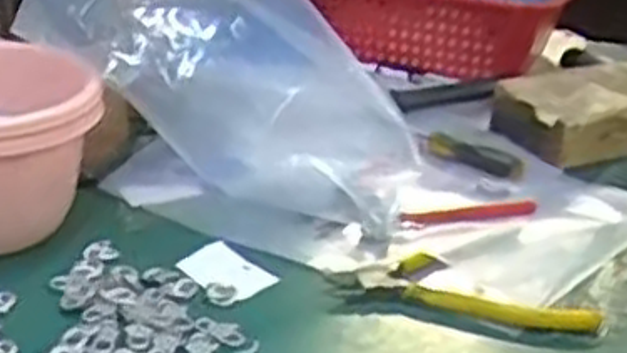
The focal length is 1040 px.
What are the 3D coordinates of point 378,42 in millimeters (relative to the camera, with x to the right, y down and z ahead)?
(61, -126, 984)

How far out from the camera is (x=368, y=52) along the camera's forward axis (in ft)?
3.295

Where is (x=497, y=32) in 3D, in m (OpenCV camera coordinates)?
(0.162, -0.127, 0.934)

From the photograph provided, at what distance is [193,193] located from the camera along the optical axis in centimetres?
71.5

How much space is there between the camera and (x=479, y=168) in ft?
2.618

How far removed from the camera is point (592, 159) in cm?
84.2

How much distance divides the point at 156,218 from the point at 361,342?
189 mm

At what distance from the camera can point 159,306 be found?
578mm

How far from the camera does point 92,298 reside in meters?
0.578

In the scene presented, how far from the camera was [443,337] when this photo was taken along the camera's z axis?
23.12 inches

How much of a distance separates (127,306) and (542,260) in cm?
27.0

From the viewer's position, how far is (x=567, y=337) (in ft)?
1.937

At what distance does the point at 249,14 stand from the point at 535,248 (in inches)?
10.33

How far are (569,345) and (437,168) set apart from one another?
0.231m

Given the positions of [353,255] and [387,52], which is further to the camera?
[387,52]

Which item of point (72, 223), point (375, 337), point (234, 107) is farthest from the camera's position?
point (234, 107)

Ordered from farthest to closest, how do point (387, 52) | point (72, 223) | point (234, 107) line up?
1. point (387, 52)
2. point (234, 107)
3. point (72, 223)

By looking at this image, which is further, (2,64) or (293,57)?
(293,57)

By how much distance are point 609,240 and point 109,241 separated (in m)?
0.332

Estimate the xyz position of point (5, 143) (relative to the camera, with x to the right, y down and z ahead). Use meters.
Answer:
(-0.173, -0.019, 0.576)

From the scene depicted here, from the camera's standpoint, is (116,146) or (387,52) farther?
(387,52)

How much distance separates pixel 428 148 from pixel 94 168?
0.853 feet

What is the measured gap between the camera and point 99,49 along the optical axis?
0.632 metres
